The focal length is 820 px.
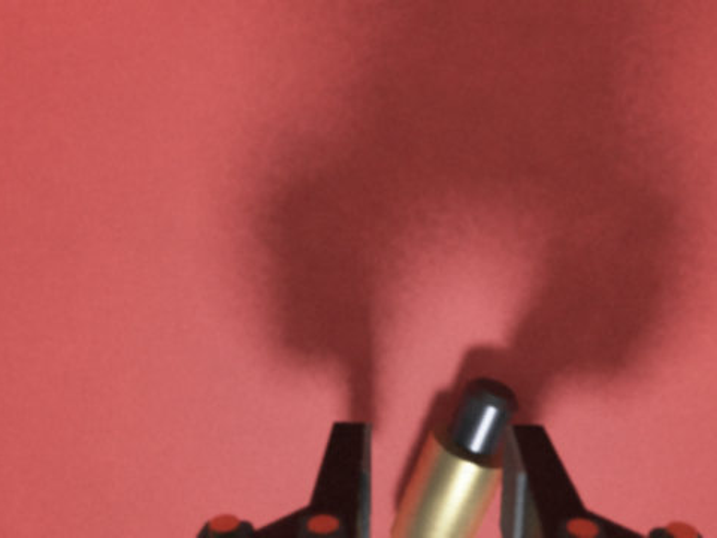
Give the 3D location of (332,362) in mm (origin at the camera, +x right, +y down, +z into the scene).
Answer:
(-6, 21, 183)

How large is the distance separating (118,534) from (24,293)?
0.063m

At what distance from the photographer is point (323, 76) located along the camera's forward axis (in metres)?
0.166

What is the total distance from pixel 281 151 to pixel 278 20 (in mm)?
26

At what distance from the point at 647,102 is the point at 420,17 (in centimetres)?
4.8

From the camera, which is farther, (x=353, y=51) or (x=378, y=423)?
(x=378, y=423)

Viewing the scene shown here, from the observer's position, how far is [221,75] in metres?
0.168

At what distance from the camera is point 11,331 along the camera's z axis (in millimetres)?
189

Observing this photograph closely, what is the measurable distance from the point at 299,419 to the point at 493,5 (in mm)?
99

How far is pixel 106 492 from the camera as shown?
0.651 feet

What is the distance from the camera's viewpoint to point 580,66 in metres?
0.160

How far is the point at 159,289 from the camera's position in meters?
0.183

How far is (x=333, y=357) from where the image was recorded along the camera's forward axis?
0.600 feet

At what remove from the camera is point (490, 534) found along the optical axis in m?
0.192

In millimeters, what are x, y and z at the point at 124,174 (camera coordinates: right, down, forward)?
(-49, -20, 176)
